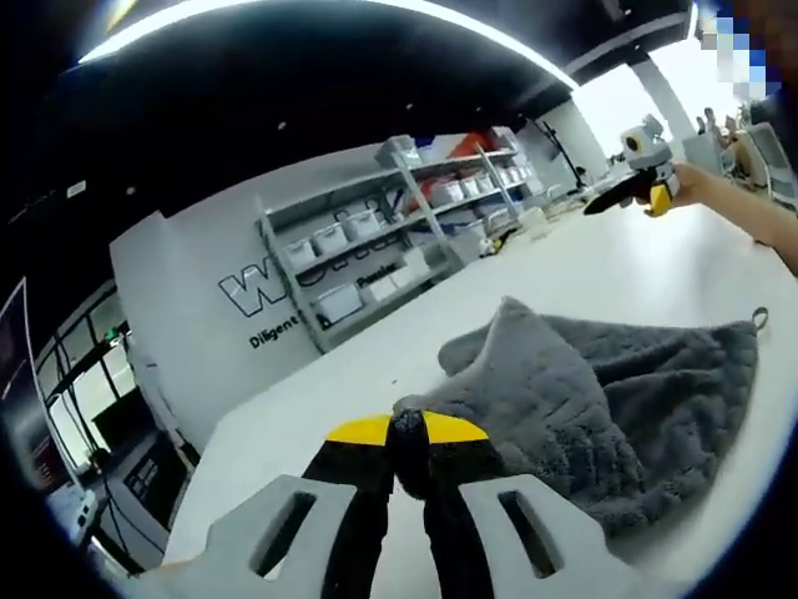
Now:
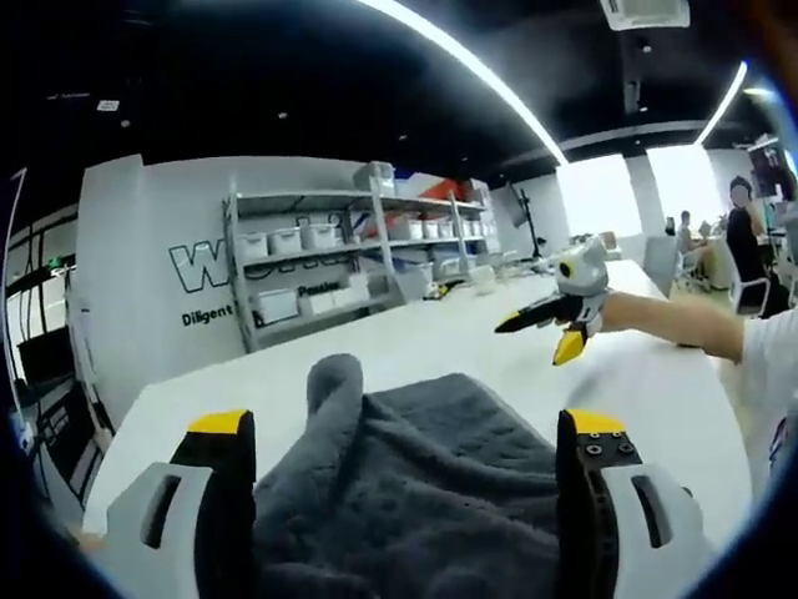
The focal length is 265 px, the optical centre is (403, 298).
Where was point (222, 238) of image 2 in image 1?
[267, 256]
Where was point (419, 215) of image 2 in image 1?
[454, 176]
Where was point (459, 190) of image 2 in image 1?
[485, 140]
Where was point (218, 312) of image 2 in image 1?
[284, 326]
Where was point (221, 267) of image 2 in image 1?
[275, 283]
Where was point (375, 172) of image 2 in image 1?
[396, 148]
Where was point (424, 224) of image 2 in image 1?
[461, 183]
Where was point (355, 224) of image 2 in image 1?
[394, 202]
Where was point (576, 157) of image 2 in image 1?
[585, 78]
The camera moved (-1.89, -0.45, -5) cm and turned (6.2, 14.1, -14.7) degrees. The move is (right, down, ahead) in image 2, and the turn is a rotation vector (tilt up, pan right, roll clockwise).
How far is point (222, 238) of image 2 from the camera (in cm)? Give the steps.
Same point in image 1: (267, 256)
Lens distortion: too large to triangulate
Estimated depth ≈ 212.2 cm
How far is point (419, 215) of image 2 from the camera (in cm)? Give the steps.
Same point in image 1: (454, 176)
Lens distortion: too large to triangulate
Estimated depth ≈ 416.7 cm
